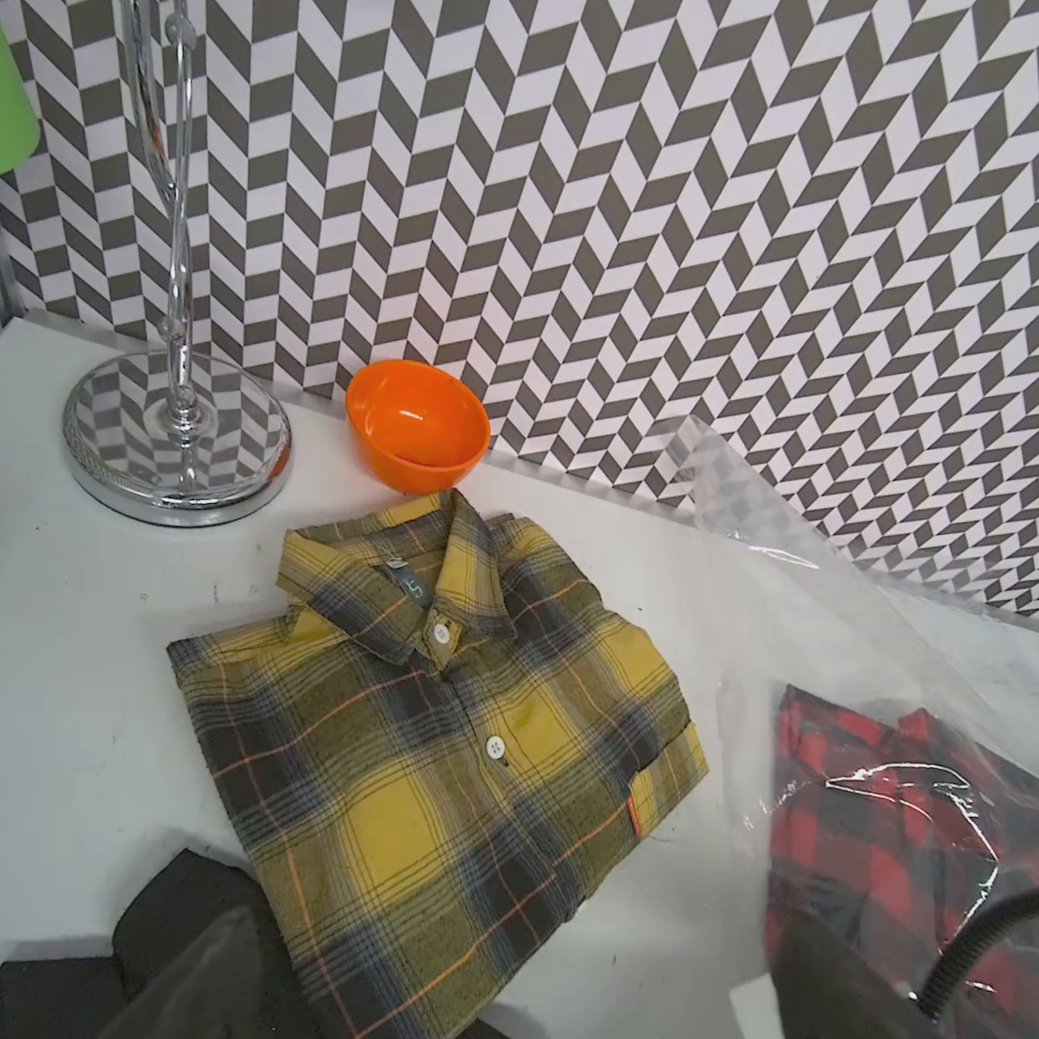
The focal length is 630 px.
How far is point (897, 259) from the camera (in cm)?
43.6
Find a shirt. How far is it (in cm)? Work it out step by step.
Location: (447, 738)
Edge pixels: (263, 888), (586, 579)
Apparent span = sqrt((586 - 263)**2 + (888 - 579)**2) = 447 px
Actual span ~ 28.2 cm
Distance from the camera = focal length * actual span / apparent span = 630 * 28.2 / 447 = 39.7 cm
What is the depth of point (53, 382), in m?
0.461
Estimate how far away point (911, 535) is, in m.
0.645
